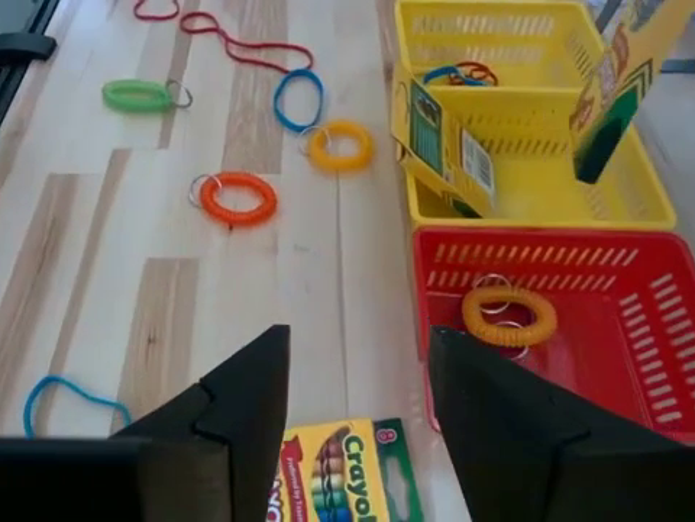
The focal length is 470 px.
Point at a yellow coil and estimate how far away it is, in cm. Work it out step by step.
Pixel: (503, 335)
Opposite edges: (464, 316), (556, 316)
Apparent size = 556 − 464 = 92 px
Real size ≈ 5.3 cm
Depth = focal length × real size ÷ apparent size = 470 × 5.3 ÷ 92 = 27.1 cm
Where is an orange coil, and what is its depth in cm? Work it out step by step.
Pixel: (238, 218)
Opposite edges: (200, 199), (277, 199)
Apparent size = 277 − 200 = 77 px
Real size ≈ 5.4 cm
Depth = focal length × real size ÷ apparent size = 470 × 5.4 ÷ 77 = 33.0 cm
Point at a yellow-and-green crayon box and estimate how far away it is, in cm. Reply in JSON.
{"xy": [338, 454], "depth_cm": 24.6}
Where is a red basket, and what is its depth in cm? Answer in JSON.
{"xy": [637, 353], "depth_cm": 27.7}
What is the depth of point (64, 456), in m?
0.035
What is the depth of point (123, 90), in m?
0.399
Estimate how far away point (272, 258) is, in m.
0.319
